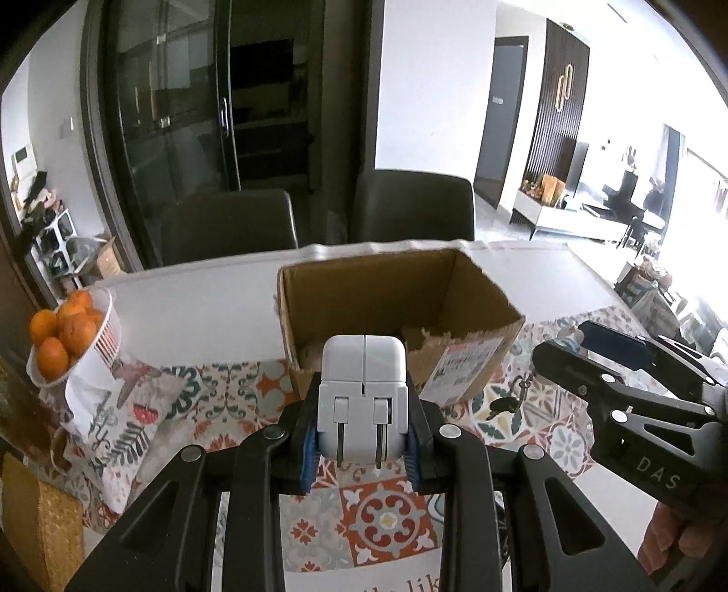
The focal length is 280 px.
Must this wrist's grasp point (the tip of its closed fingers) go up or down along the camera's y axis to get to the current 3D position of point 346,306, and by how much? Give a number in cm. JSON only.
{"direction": "up", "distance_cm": 3.9}

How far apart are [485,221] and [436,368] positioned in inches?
107.46

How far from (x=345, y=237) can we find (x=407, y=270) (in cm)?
150.4

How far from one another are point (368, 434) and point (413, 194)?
79.7cm

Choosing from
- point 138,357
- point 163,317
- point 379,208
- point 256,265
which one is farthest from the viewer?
point 379,208

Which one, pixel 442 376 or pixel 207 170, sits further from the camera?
pixel 207 170

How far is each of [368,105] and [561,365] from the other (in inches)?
53.63

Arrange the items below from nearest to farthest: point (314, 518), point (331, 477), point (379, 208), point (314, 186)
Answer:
point (314, 518)
point (331, 477)
point (379, 208)
point (314, 186)

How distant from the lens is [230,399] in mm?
345

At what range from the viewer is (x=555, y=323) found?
0.473 m

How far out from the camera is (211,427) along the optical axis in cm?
31.0

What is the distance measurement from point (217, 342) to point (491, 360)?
1.314 feet

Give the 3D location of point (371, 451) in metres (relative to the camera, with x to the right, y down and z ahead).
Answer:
(0.003, 0.045, 0.080)

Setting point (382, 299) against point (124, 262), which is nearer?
point (382, 299)

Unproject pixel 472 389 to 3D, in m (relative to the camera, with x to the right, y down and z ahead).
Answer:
(0.142, 0.102, 0.328)

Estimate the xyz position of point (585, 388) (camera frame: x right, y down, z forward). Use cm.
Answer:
(10.3, 3.6, 9.4)

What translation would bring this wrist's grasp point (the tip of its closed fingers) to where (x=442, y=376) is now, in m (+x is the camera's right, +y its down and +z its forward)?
(0.083, 0.033, 0.139)

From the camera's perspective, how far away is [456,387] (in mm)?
302

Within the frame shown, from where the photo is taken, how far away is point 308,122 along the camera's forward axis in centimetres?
128.0

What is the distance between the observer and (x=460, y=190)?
2.519ft

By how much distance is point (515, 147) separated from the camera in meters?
2.180

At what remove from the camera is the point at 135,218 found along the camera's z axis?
1.223 metres

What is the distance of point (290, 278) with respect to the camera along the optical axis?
12.48 inches

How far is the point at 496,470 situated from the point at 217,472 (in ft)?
0.259

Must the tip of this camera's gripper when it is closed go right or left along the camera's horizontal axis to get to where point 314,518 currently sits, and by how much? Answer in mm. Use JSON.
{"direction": "left", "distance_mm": 51}

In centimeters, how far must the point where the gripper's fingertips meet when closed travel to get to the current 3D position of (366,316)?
26.1

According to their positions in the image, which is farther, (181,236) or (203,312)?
(181,236)
